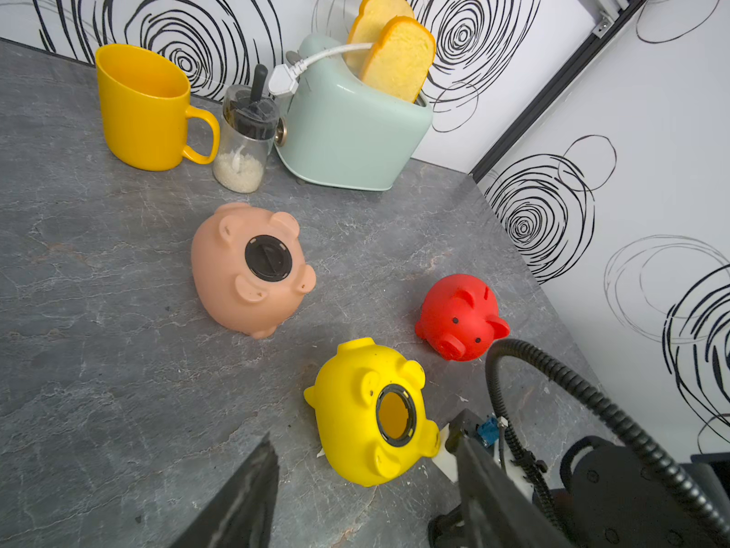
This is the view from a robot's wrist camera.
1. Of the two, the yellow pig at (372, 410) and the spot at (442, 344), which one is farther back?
The spot at (442, 344)
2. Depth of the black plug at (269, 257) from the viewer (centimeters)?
About 28.2cm
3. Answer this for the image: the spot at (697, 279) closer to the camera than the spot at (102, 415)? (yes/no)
No
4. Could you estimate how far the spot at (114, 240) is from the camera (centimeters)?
About 31.4cm
